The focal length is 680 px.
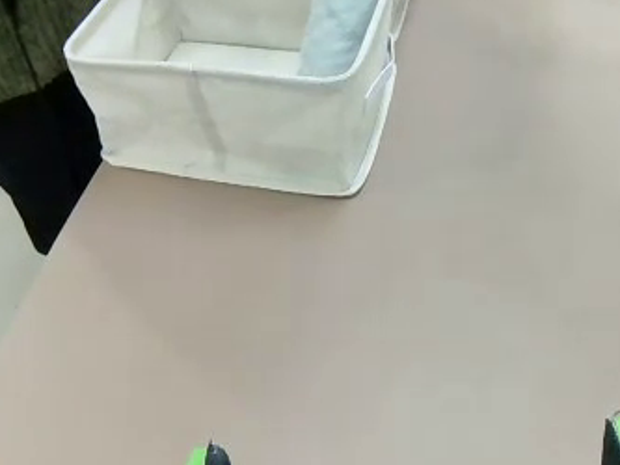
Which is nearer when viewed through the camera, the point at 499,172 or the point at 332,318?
the point at 332,318

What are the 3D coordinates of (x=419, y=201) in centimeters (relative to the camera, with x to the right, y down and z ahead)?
(10.3, -2.9, 62.9)

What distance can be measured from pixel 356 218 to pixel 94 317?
0.254 meters

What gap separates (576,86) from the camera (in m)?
0.718

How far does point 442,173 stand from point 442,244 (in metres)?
0.086

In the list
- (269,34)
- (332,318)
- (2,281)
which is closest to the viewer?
(332,318)

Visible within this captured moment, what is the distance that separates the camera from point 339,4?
602 millimetres

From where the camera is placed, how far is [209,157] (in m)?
0.639

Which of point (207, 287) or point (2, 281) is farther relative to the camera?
point (2, 281)

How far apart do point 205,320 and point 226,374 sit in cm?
5.5

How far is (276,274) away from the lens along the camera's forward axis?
58.9 centimetres

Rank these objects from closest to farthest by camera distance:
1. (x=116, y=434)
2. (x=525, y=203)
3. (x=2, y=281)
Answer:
(x=116, y=434), (x=525, y=203), (x=2, y=281)

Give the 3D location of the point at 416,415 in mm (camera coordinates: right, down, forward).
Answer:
(81, 141, 502)

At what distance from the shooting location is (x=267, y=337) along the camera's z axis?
55.2 centimetres

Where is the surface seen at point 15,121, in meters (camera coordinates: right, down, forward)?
(-0.373, -0.141, 0.793)

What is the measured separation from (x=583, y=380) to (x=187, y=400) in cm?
32.1

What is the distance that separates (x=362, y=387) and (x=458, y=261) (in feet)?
0.488

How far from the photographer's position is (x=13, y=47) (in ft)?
2.349

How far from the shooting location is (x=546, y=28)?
78.8 centimetres

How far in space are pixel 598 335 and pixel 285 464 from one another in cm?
28.0

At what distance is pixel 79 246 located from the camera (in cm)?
62.1

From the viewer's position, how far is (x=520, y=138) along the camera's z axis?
67.2 cm
